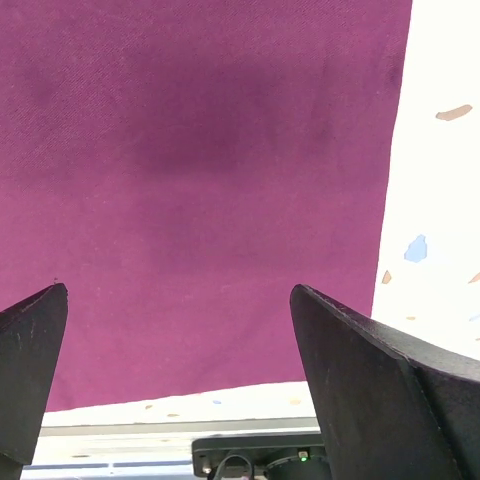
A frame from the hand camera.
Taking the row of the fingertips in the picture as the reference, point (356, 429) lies below it.
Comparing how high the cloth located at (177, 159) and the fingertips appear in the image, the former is higher.
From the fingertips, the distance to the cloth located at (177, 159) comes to 5.9 cm.
